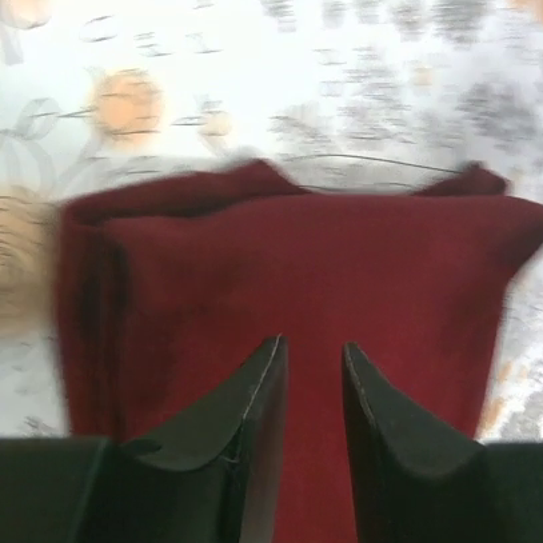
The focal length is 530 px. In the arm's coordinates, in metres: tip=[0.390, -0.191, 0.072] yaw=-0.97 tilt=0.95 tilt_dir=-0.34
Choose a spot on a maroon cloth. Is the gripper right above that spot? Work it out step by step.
Maroon cloth: at (184, 270)
Going straight down, the gripper lands at: (212, 307)
Error right in the image ≈ -0.011 m
Error up in the image ≈ 0.016 m
Image right, in the arm's axes = (cos(yaw), sin(yaw)) = (cos(-0.97), sin(-0.97)) = (0.565, -0.825)
Image up, in the arm's axes = (-sin(yaw), cos(yaw)) = (0.825, 0.565)
Move = error right × image right + error up × image up = -0.011 × (0.565, -0.825) + 0.016 × (0.825, 0.565) = (0.007, 0.018) m
New position = tip + move = (0.390, -0.191) + (0.007, 0.018) = (0.397, -0.173) m
Length of the move = √(0.007² + 0.018²) = 0.019 m
Lined up (within 0.02 m)? 0.019 < 0.02, so yes
